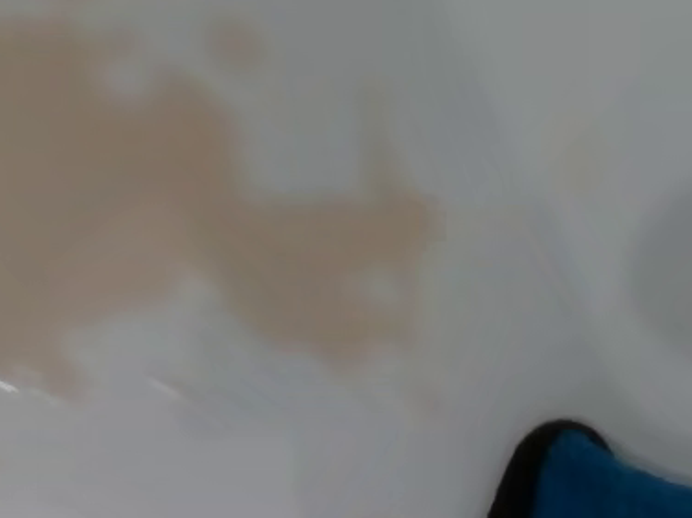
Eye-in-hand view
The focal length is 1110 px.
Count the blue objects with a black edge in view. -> There is one blue object with a black edge.
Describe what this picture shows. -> A blurry close-up of a glossy whitish-grey surface with an irregular light brown stain on the left and a blue object with a black edge in the bottom right corner.
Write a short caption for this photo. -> Brown stain on a pale surface
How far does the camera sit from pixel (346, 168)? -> 20.3 cm
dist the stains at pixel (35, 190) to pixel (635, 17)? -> 11.5 cm
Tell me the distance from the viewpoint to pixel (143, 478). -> 19.4 cm
